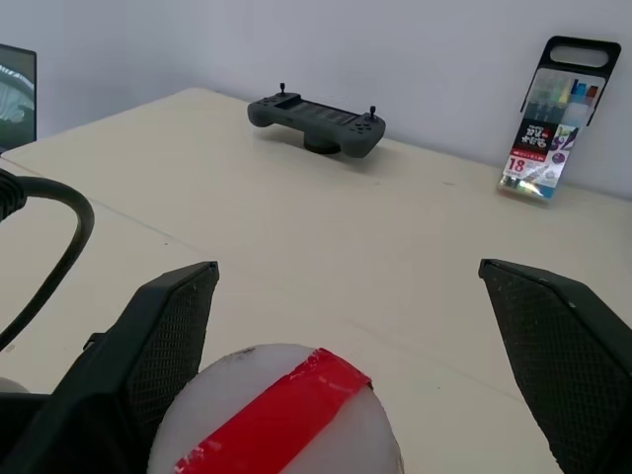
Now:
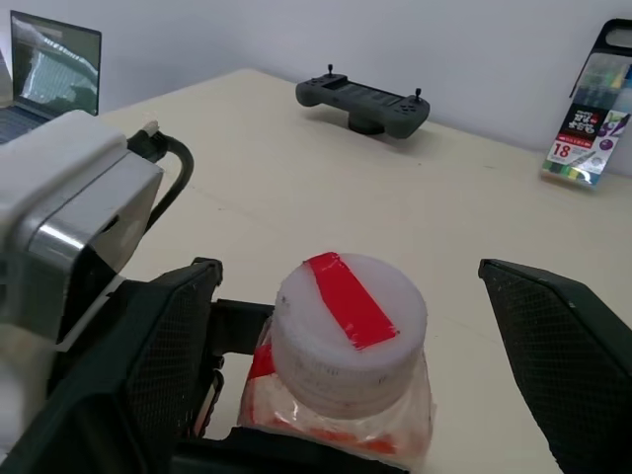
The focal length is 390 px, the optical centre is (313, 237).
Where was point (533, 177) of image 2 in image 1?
[491, 192]
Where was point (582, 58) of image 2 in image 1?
[529, 74]
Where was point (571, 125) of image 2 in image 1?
[524, 140]
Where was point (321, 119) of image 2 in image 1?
[276, 140]
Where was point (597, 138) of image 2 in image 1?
[550, 152]
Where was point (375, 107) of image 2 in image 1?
[330, 126]
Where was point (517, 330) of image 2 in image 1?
on the gripper
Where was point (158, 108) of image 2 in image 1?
[100, 133]
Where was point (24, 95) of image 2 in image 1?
out of view
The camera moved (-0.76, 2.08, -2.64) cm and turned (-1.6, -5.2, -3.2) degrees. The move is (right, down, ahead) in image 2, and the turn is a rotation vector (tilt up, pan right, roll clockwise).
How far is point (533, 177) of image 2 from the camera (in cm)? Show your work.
In image 1: (491, 192)
Lens distortion: small
Corrected for the turn = (491, 192) rotated by (1.6, 5.2, 3.2) degrees = (539, 190)
Disparity in y = 190 - 177 = 13 px
Pixels from centre = 190 - 237 = -47 px
Depth = (focal length * move down - pixels from centre * move ahead) / disparity = (390 * 2.08 - (-47) * (-2.64)) / 13 = (811.2 - 124.08) / 13 = 687.12 / 13 = 52.9 cm
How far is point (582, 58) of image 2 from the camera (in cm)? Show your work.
In image 1: (529, 74)
Lens distortion: small
Corrected for the turn = (529, 74) rotated by (1.6, 5.2, 3.2) degrees = (591, 65)
Disparity in x = 591 - 582 = 9 px, too small to triangulate
Estimated depth ≈ 51.0 cm
